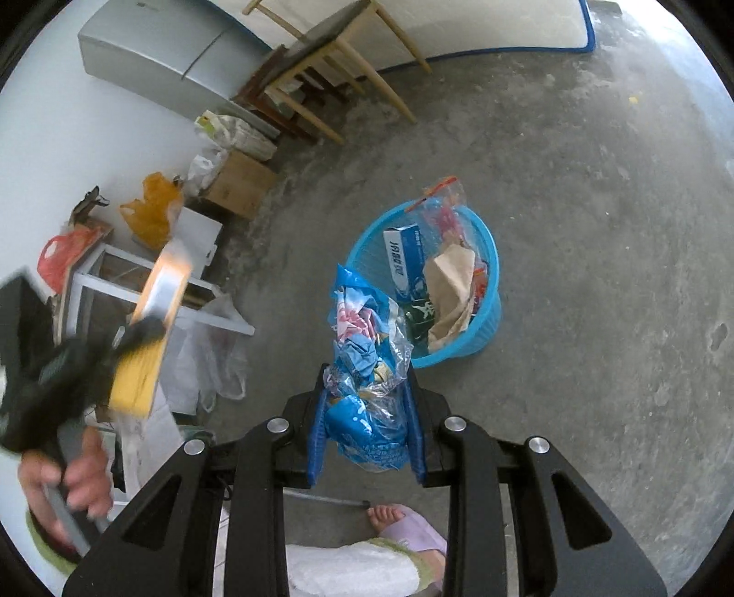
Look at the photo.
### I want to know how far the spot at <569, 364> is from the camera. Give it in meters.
0.375 meters

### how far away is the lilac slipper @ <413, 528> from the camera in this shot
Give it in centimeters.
42.4 centimeters

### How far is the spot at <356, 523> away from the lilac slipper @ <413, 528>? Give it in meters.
0.187 meters

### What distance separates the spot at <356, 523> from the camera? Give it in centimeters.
53.7 centimeters

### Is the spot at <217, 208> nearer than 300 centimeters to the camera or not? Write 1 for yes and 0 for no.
1

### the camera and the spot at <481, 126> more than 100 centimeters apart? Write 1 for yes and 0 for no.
0

